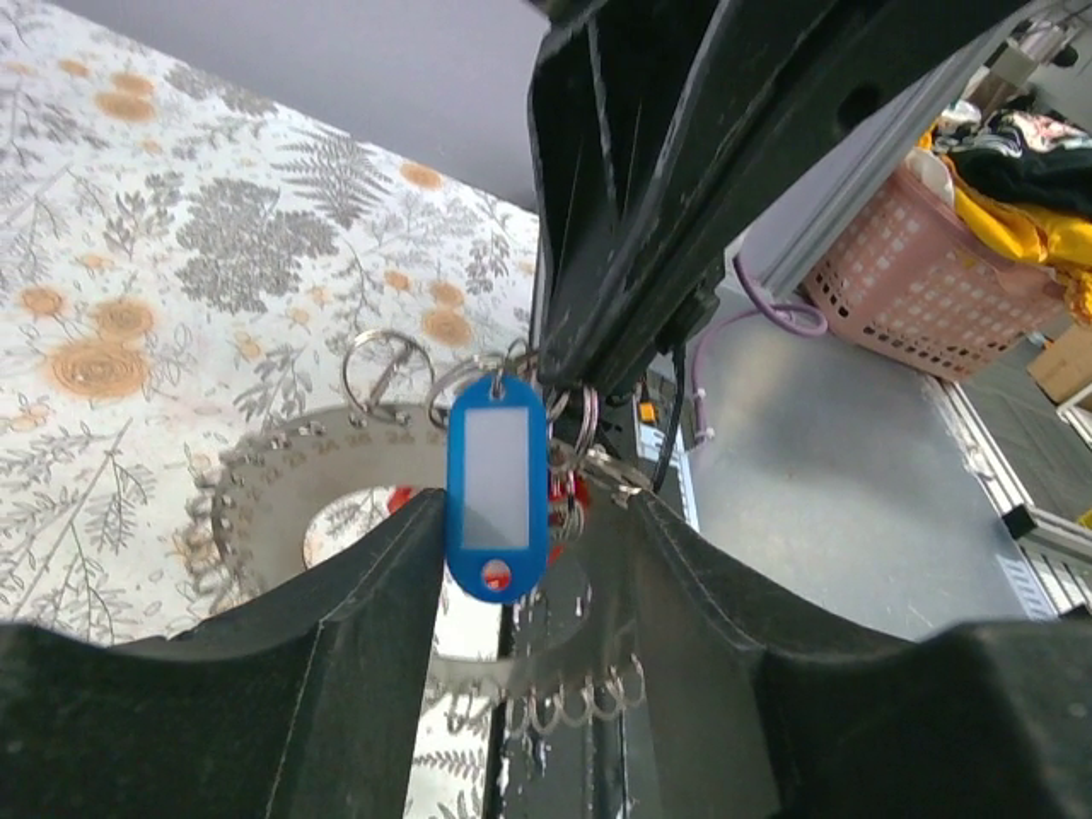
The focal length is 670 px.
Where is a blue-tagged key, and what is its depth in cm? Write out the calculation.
Pixel: (497, 483)
Edges: (495, 603), (500, 376)
Span in the image = √((500 − 495)² + (603 − 376)²) = 227 px
Actual span ≈ 4.9 cm
Depth = focal length × actual span ÷ span in the image = 670 × 4.9 ÷ 227 = 14.5 cm
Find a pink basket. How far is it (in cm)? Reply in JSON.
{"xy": [930, 256], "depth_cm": 69.0}
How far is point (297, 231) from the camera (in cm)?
49.4
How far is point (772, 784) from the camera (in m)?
0.063
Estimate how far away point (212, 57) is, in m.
0.627
